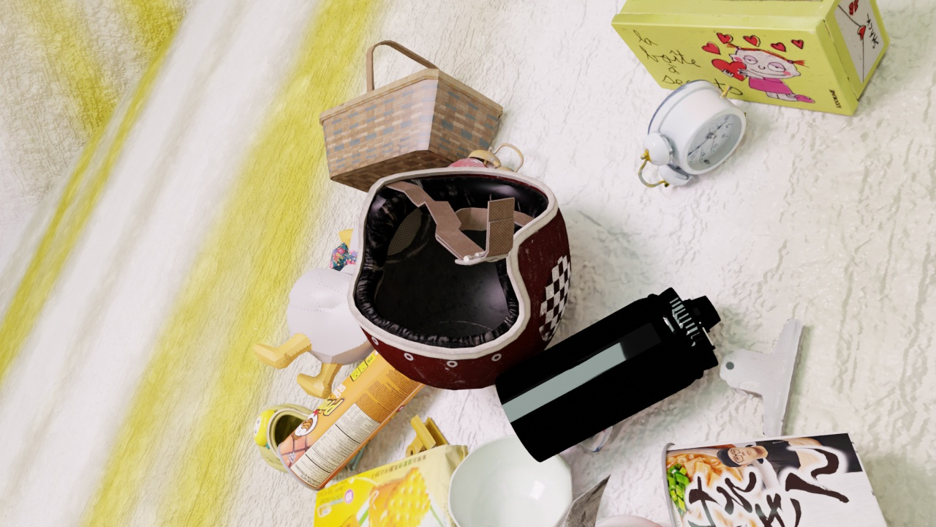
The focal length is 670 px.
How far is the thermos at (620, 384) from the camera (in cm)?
59.5
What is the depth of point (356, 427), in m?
0.766
